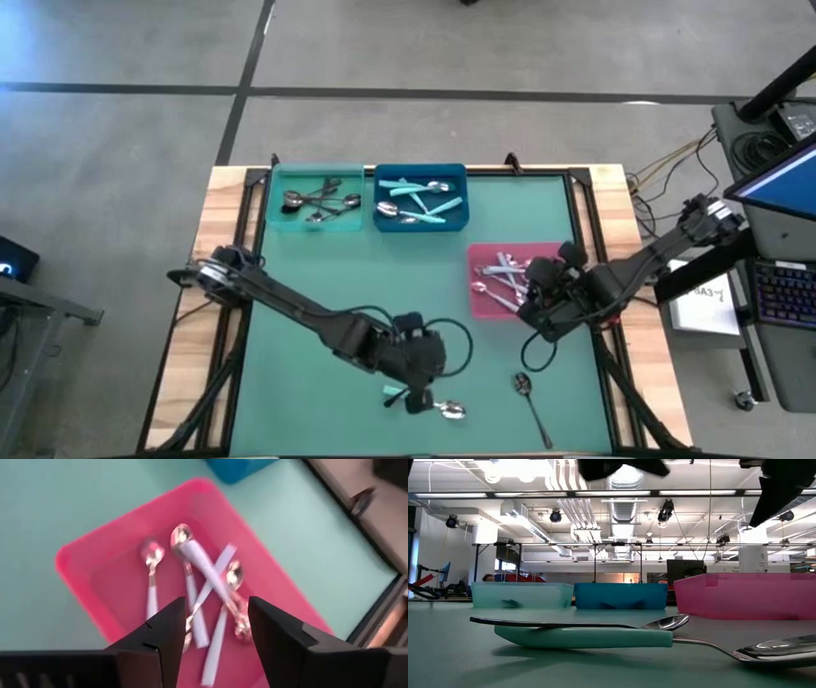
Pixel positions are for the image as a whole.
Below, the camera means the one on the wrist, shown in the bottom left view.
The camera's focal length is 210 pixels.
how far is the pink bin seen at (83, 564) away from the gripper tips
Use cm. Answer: ~18.4 cm
